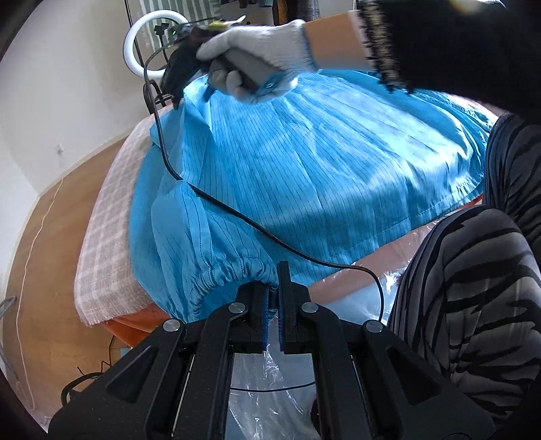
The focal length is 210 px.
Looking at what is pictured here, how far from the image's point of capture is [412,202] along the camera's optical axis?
0.645 feet

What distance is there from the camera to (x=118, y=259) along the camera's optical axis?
211 millimetres

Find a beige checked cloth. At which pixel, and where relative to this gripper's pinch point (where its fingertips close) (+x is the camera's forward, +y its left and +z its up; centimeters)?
[105,237], offset (11.1, 25.4, 0.1)

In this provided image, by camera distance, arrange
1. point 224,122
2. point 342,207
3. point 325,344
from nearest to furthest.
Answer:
point 325,344, point 342,207, point 224,122

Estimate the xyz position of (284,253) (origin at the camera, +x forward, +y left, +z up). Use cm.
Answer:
(18.6, -1.1, -3.4)

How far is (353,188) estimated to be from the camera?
18.7cm

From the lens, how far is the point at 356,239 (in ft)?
0.64

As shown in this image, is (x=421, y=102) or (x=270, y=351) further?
(x=270, y=351)

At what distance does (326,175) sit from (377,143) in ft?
0.30

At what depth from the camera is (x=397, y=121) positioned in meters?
0.25

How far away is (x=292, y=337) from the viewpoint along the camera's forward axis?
67 millimetres

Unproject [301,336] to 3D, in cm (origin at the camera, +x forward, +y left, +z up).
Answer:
(6.8, -1.1, -4.5)

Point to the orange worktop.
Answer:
[135, 322]

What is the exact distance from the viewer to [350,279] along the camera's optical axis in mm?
455

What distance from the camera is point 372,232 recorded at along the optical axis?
19.5 cm

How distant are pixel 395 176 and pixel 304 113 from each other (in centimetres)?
17.8

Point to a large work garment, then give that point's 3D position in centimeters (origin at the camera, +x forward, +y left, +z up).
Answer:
(321, 176), at (20.5, -5.0, 3.9)

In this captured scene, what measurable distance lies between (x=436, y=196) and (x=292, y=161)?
0.619 ft

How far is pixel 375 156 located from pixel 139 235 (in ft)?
0.93

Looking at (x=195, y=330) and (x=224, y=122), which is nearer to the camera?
(x=195, y=330)
